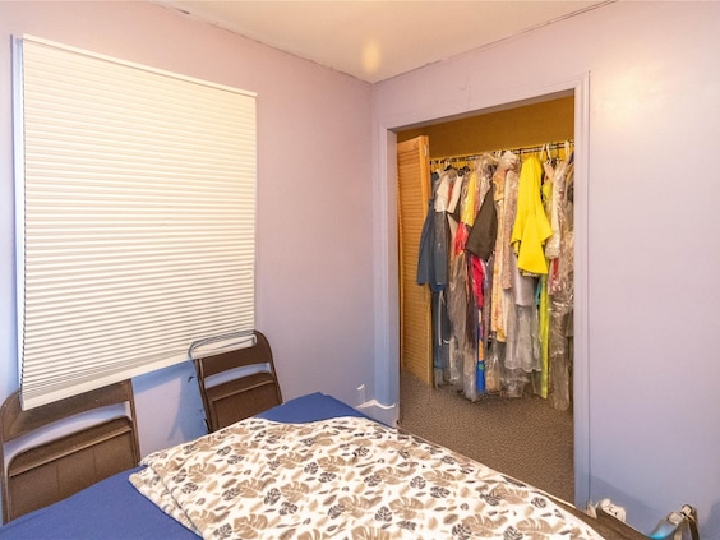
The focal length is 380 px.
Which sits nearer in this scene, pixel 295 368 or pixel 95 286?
pixel 95 286

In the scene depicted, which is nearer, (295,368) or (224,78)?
(224,78)

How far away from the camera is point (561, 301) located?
2414 millimetres

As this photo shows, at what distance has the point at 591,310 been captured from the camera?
69.0 inches

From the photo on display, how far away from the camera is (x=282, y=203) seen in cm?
218

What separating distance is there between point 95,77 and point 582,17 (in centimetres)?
206

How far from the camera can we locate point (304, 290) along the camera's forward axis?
2322 millimetres

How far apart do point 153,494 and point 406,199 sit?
2.62 m

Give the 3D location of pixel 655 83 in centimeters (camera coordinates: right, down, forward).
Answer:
(120, -76, 153)

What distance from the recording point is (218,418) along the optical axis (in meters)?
1.83

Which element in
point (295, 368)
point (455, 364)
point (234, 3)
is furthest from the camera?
point (455, 364)

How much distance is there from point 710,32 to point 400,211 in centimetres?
216

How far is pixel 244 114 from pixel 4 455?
1.66 metres

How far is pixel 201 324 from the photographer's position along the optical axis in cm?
186

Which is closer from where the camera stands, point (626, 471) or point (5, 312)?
point (5, 312)

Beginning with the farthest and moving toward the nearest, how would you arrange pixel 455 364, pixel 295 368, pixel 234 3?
pixel 455 364
pixel 295 368
pixel 234 3

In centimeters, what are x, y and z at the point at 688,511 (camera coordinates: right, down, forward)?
(132, 97, 150)

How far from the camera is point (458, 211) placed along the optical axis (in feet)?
9.70

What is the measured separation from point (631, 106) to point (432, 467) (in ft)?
5.41

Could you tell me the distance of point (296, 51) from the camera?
2149 mm

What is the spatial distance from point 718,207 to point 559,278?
97 cm

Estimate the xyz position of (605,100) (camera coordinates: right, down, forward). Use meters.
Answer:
(1.08, -0.75, 1.66)

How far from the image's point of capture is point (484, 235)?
2.63 m
